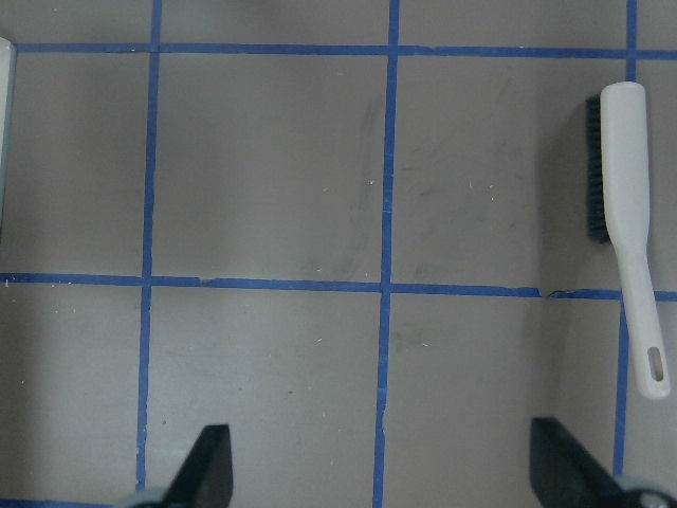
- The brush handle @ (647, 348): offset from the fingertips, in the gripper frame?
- right 24.0 cm, down 4.5 cm and forward 24.4 cm
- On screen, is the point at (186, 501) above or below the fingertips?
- below
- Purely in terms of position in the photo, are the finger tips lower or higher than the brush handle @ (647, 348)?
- lower
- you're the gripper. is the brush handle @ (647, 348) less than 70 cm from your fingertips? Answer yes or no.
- yes
